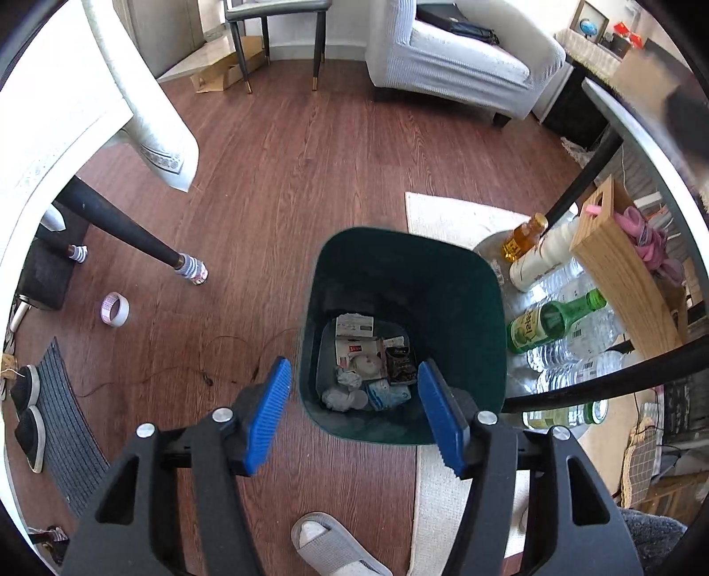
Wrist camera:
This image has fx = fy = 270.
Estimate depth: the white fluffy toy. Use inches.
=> not found
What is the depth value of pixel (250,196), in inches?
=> 26.1 inches
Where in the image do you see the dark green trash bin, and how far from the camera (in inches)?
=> (461,284), 13.8 inches
